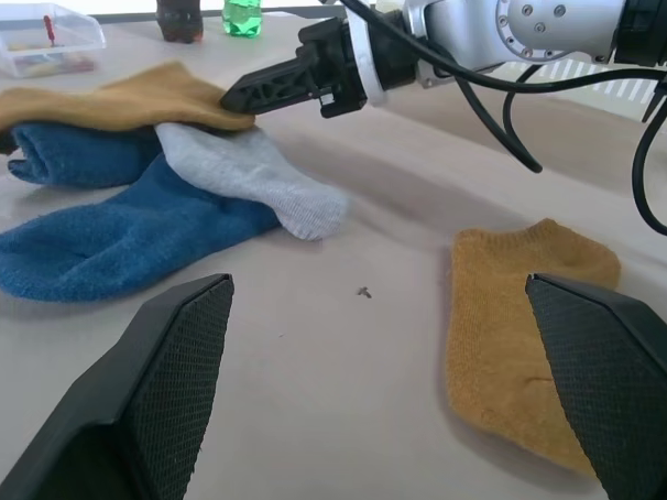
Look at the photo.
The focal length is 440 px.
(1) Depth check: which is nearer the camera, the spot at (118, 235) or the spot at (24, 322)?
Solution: the spot at (24, 322)
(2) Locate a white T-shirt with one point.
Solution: no white T-shirt in view
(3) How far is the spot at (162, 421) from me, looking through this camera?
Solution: around 7cm
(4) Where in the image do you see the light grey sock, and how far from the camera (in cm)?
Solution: (253, 180), 25cm
